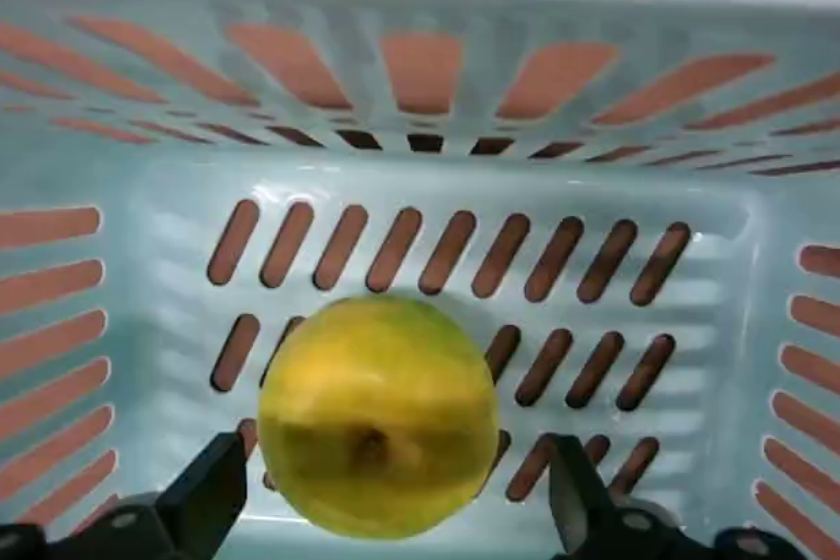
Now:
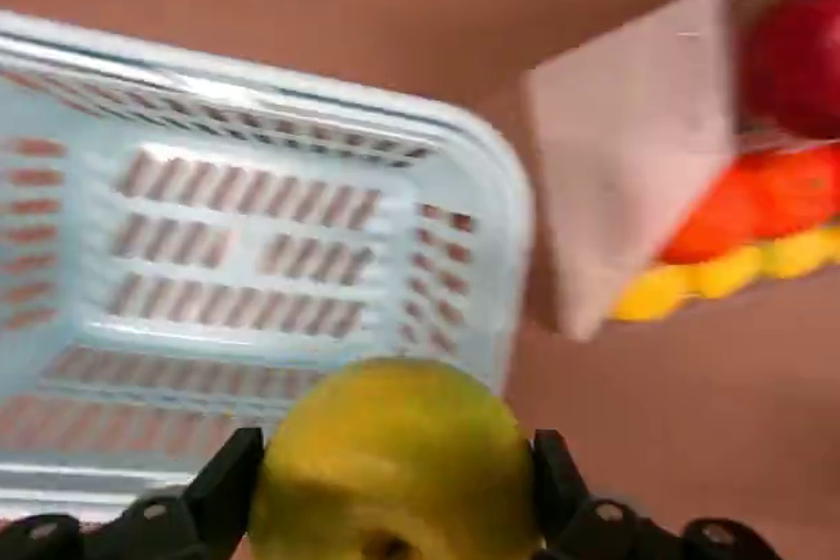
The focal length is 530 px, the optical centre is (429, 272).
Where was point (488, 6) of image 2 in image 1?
out of view
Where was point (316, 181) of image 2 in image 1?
[564, 220]
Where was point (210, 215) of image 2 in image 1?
hidden
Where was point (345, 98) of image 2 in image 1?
out of view
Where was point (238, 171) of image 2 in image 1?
[417, 217]
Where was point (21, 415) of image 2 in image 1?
out of view
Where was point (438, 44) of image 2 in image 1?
out of view
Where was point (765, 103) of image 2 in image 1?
out of view
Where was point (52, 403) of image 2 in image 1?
out of view
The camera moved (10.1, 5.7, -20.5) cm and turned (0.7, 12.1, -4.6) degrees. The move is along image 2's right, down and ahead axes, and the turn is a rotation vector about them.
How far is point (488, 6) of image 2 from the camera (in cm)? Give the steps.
Same point in image 1: out of view, so can't triangulate
Depth by eye ≈ 42.8 cm
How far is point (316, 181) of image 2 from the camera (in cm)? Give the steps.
Same point in image 1: (564, 220)
Lens distortion: small
Corrected for the turn = (564, 220) rotated by (-0.7, -12.1, 4.6) degrees = (453, 234)
Disparity in x = 453 - 316 = 137 px
Pixels from centre = 453 - 429 = 24 px
Depth = (focal length * move right - pixels from centre * move ahead) / disparity = (530 * 10.1 - 24 * (-20.5)) / 137 = (5353 - (-492)) / 137 = 5845 / 137 = 42.7 cm
